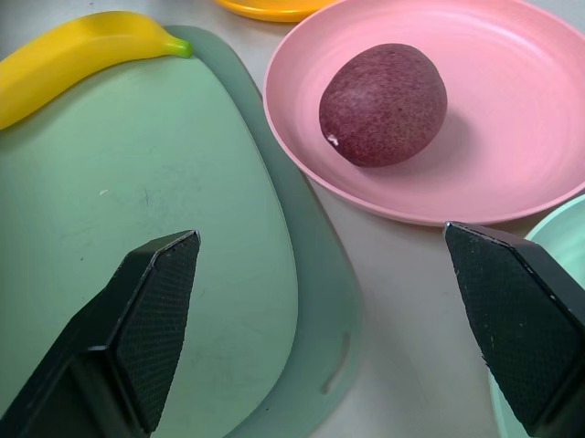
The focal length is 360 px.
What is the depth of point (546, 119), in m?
0.198
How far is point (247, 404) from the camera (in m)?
0.150
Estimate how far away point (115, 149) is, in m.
0.233
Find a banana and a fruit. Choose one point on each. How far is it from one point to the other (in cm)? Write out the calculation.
Banana: at (96, 41), depth ≈ 25.2 cm
Fruit: at (382, 109), depth ≈ 16.9 cm
Gap across the image ≈ 19.4 cm
Depth gap = 25.2 − 16.9 = 8.3 cm
Straight-line distance = √(gap across the image² + depth gap²) = √(19.4² + 8.3²) = 21.1 cm
